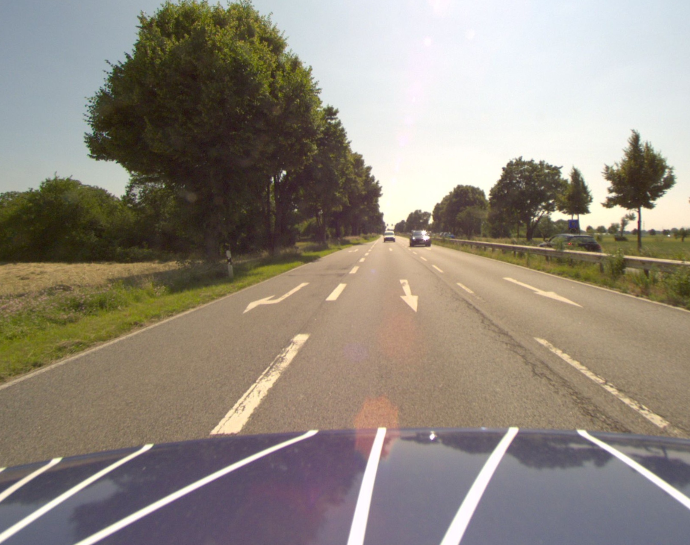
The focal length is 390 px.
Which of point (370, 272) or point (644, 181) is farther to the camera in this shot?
point (644, 181)

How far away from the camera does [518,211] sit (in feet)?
183

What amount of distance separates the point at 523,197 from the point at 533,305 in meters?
45.0

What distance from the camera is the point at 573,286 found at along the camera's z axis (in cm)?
1049

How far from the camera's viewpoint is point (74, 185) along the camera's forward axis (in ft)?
137

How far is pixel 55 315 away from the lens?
8455 mm

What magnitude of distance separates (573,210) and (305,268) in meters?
34.9

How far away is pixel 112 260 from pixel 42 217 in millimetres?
7397

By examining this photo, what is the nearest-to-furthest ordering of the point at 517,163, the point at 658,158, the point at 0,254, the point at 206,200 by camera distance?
the point at 206,200 < the point at 658,158 < the point at 0,254 < the point at 517,163

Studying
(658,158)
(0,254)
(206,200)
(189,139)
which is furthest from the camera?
(0,254)

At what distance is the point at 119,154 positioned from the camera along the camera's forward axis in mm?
16253

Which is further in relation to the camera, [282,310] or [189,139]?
[189,139]

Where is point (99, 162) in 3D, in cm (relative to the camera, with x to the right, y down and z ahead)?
(-1016, -470, 1709)

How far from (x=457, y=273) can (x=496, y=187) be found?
4073 centimetres

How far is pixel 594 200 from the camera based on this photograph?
4073 centimetres

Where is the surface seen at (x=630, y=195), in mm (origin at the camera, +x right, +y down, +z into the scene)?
(24163, -6408, 30009)

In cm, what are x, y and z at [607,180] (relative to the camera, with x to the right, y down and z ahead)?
(2329, -808, 3156)

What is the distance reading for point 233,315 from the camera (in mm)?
8624

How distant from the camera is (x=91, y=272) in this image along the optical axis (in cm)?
2995

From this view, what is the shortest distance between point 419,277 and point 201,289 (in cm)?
733

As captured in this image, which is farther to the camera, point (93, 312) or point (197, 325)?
point (93, 312)

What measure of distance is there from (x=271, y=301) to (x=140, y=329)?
3280mm

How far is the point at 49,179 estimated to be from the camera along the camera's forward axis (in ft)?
132
